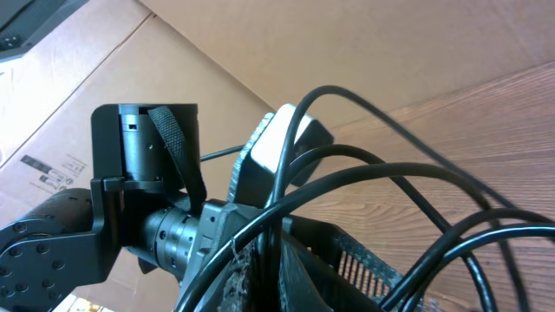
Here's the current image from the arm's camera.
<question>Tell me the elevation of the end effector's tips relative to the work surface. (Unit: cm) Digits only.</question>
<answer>34</answer>
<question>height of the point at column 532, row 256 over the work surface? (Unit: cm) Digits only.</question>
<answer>0</answer>
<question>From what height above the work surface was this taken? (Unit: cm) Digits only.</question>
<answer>39</answer>
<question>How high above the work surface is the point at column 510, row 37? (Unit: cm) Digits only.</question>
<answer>7</answer>
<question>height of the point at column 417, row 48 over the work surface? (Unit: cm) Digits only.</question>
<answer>12</answer>
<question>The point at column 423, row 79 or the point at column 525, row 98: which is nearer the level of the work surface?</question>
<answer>point at column 525, row 98</answer>
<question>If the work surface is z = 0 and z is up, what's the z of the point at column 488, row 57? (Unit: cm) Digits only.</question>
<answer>5</answer>
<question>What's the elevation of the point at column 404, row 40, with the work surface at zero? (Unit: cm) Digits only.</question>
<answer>15</answer>
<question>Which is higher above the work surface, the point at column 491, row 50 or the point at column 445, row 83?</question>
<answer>point at column 491, row 50</answer>
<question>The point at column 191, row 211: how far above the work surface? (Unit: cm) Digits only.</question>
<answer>35</answer>
